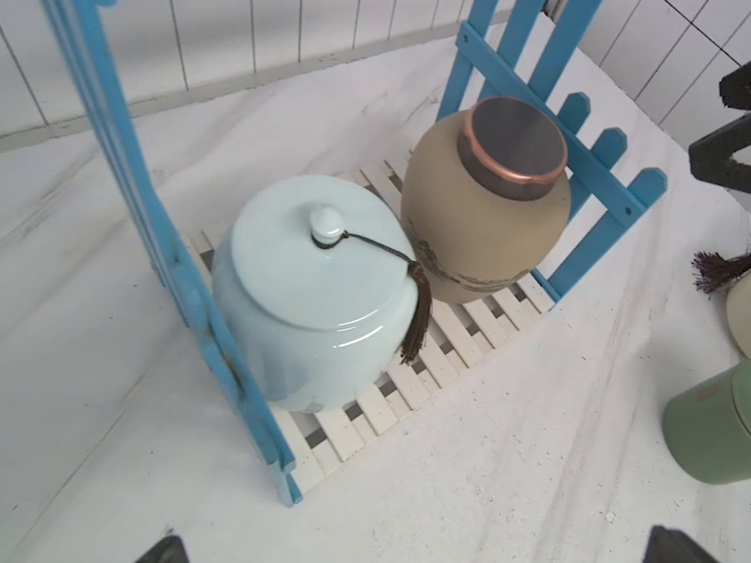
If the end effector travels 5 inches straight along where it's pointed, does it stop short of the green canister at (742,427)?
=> yes
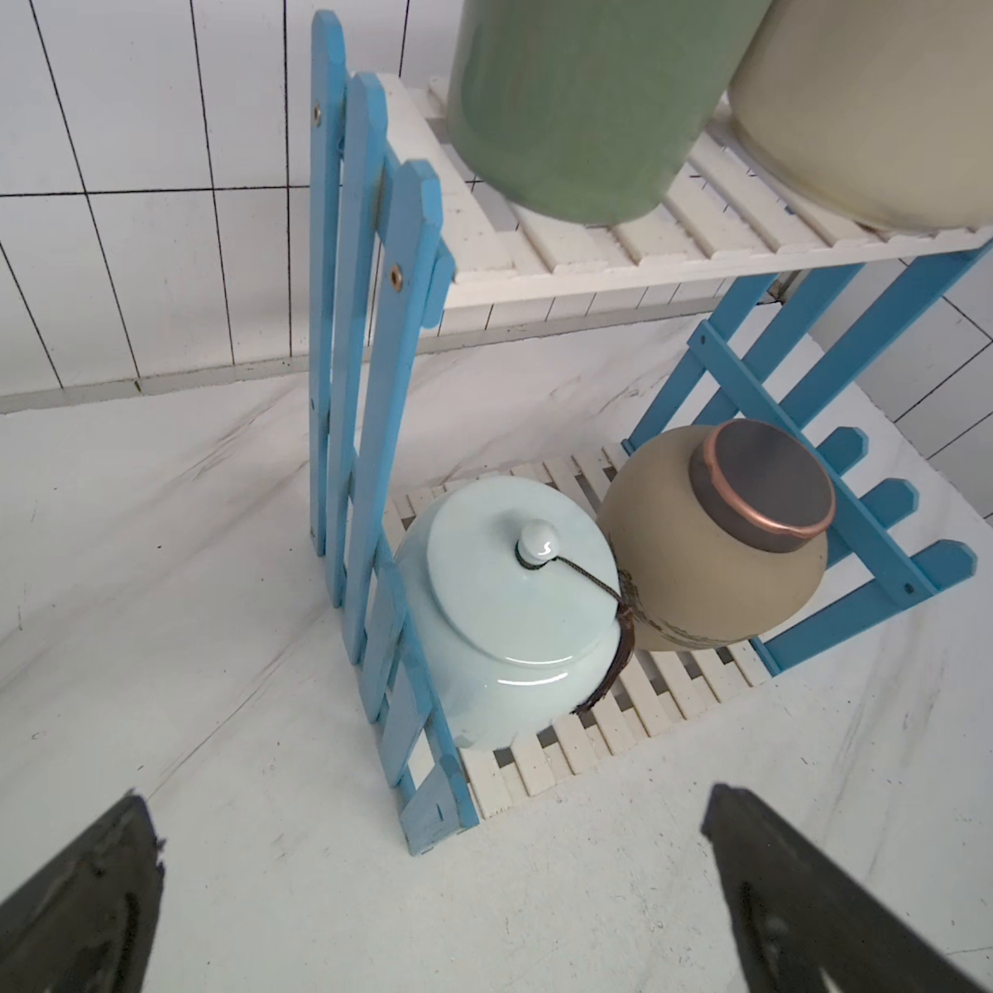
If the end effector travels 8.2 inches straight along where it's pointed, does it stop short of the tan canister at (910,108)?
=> no
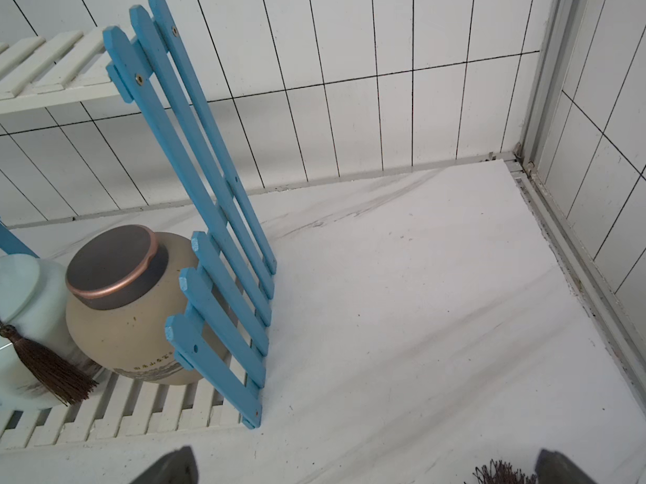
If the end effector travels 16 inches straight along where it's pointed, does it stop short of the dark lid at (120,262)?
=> no
